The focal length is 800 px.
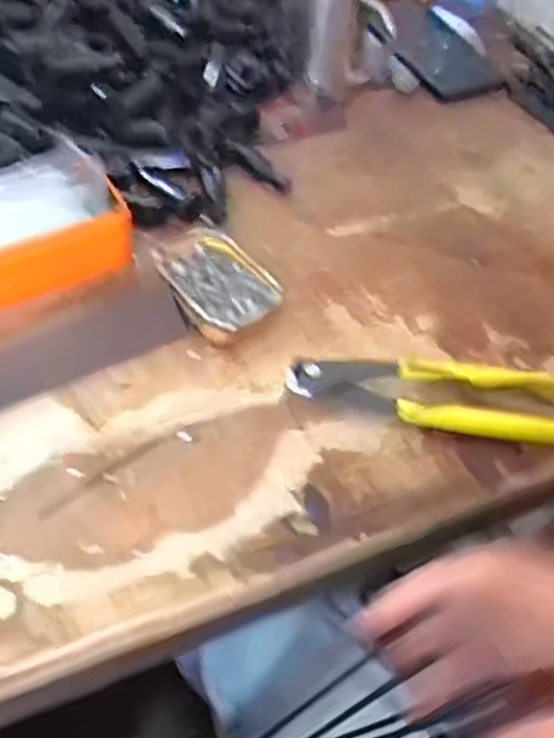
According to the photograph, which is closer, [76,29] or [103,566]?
[103,566]

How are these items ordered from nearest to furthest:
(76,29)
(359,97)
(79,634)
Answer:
(79,634)
(76,29)
(359,97)

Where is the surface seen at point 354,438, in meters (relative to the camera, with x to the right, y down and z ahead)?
(0.047, 0.043, 0.490)

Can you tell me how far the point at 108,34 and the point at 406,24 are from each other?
12.97 inches

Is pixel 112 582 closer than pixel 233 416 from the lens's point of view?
Yes

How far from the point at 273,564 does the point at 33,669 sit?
132mm

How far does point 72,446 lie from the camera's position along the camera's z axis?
1.551ft

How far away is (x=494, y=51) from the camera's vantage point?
32.72 inches

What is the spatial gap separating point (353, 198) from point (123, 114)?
0.198 metres

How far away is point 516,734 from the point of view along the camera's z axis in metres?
0.247

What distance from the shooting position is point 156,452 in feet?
1.565

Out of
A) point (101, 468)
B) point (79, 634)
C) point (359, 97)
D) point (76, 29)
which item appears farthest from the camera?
point (359, 97)

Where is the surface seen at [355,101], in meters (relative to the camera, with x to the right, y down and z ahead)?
(0.073, -0.251, 0.757)

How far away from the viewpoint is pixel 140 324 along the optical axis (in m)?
0.549

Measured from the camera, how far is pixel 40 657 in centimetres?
38.5

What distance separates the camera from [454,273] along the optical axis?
593 mm

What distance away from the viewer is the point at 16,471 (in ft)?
1.495

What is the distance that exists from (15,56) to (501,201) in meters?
0.409

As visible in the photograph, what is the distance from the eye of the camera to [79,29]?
2.271ft

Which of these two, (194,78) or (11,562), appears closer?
(11,562)

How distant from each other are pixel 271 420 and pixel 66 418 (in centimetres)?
12.6

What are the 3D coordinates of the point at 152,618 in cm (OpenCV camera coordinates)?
(-6.4, 12.8, 40.5)

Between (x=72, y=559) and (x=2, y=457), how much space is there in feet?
0.268
